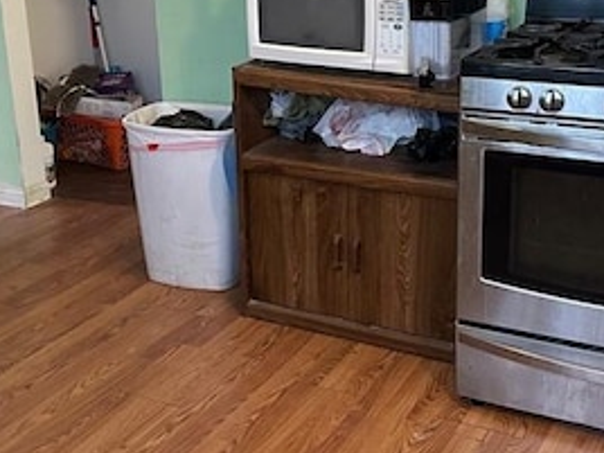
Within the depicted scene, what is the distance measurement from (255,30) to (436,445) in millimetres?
1272

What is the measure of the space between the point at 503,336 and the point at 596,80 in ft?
2.34

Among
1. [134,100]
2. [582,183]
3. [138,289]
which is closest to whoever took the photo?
[582,183]

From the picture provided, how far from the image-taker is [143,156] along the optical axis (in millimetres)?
3258

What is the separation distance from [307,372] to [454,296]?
46 cm

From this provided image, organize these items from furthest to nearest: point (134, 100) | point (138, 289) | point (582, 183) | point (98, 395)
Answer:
point (134, 100), point (138, 289), point (98, 395), point (582, 183)

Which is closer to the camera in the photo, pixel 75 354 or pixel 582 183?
pixel 582 183

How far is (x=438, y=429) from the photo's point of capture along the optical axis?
8.46ft

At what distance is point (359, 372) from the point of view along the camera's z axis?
2.85 m

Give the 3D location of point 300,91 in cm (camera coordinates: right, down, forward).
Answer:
(0, -39, 285)

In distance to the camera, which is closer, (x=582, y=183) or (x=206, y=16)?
(x=582, y=183)

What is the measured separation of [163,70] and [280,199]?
98 centimetres

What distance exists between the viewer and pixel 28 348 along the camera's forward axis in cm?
304

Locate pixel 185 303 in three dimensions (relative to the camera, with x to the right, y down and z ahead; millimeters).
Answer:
(-376, 244, 3301)

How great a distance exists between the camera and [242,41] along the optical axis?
3.49 metres

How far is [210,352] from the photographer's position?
299cm

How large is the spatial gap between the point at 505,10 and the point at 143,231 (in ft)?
4.60

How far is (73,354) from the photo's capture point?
299 centimetres

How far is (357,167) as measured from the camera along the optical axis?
2.84 metres

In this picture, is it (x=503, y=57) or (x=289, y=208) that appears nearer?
(x=503, y=57)

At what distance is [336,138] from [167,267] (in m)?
0.78

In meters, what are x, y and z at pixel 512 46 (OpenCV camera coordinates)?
(0.53, -0.45, 2.49)

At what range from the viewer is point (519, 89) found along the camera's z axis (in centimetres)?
234
